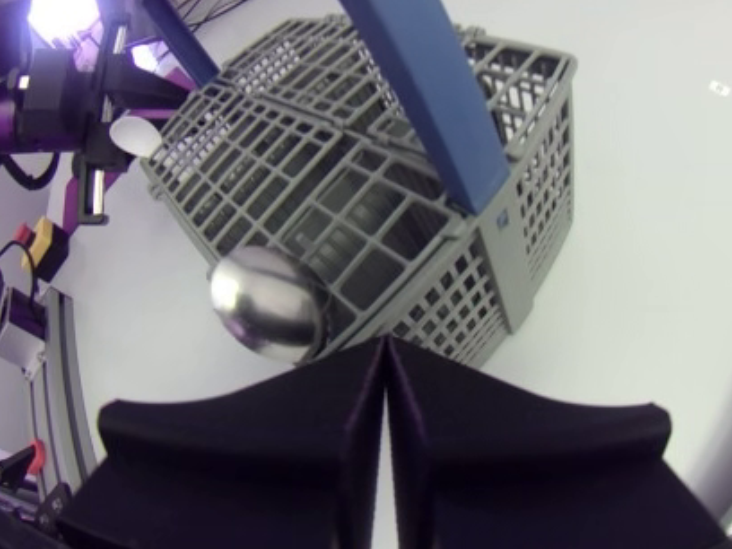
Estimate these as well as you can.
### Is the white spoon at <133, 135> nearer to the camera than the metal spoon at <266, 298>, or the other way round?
The nearer one is the metal spoon.

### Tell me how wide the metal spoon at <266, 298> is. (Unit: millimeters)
Somewhere near 33 millimetres.

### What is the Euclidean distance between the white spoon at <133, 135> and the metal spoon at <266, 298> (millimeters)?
It's about 192 millimetres.

